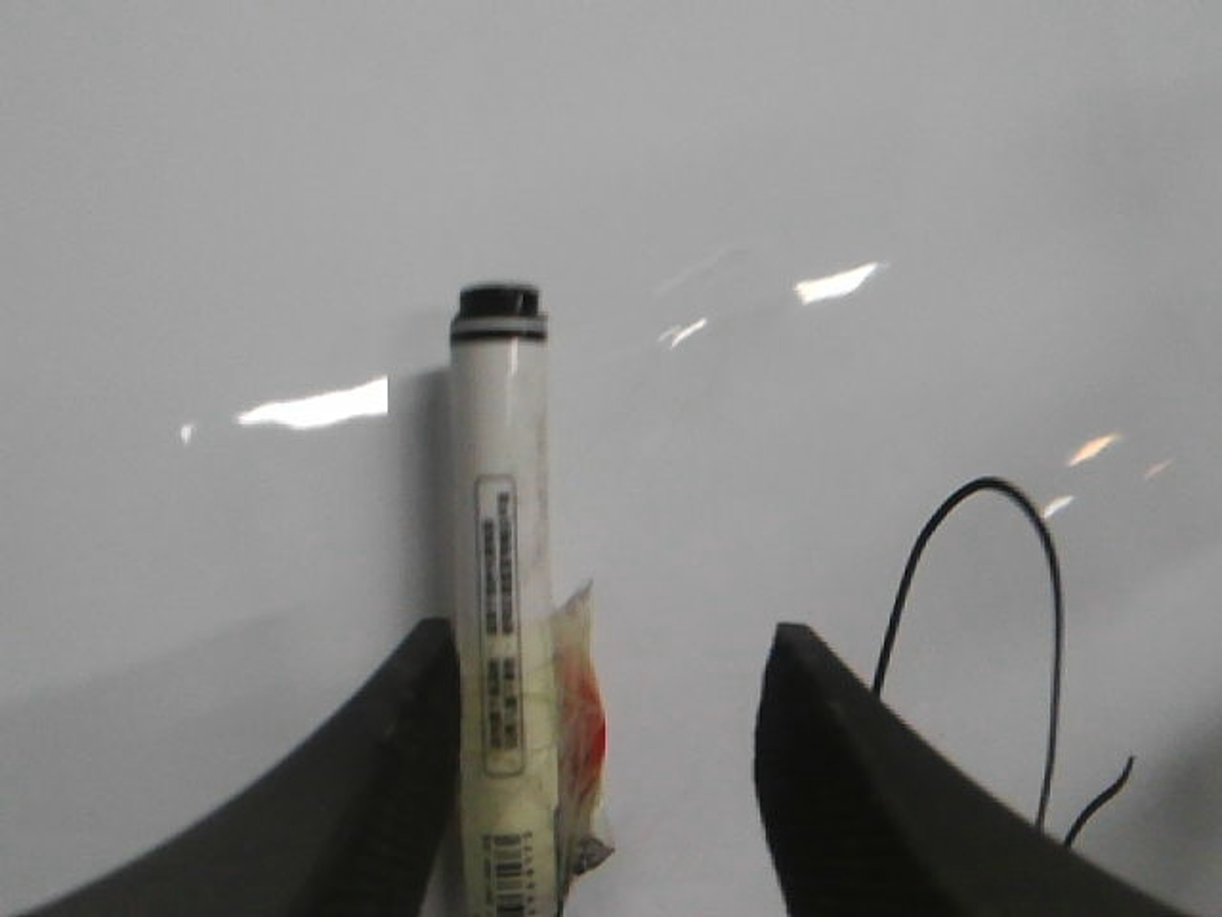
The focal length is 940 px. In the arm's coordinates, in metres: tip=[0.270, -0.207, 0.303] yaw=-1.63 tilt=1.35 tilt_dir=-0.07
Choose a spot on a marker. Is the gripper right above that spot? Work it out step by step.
Marker: pixel (501, 537)
Spot straight below the gripper: (583, 890)
Offset right in the picture ≈ -0.015 m
Offset up in the picture ≈ 0.024 m
Picture right, in the arm's axes = (cos(yaw), sin(yaw)) = (cos(-1.63), sin(-1.63)) = (-0.059, -0.998)
Picture up, in the arm's axes = (-sin(yaw), cos(yaw)) = (0.998, -0.059)
Move = offset right × picture right + offset up × picture up = -0.015 × (-0.059, -0.998) + 0.024 × (0.998, -0.059) = (0.025, 0.014) m
Goal = tip + move = (0.270, -0.207) + (0.025, 0.014) = (0.295, -0.193) m
Length of the move = √(0.025² + 0.014²) = 0.029 m
Lined up (within 0.02 m)? 0.029 ≥ 0.02, so no
